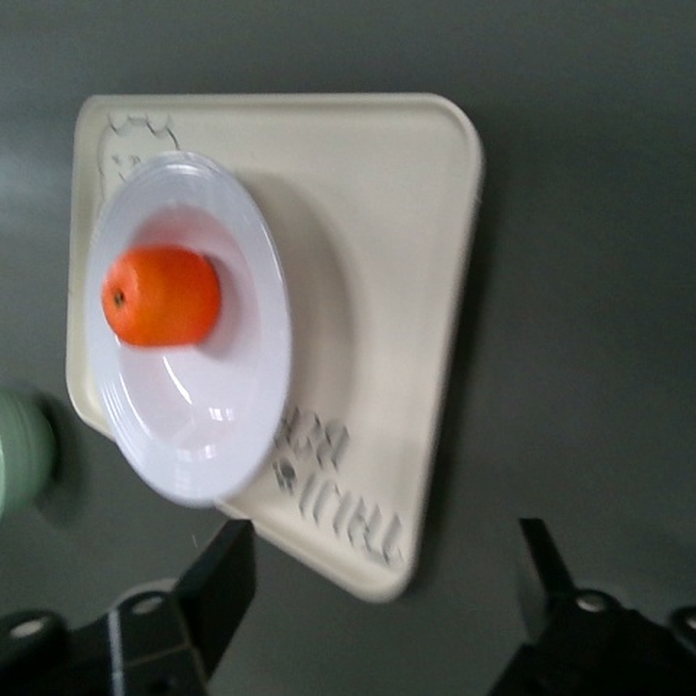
Query: Measure the width of the orange from the image.
Result: About 0.071 m.
Query: Which is at a greater distance from the camera, the plate or the tray?
Result: The plate.
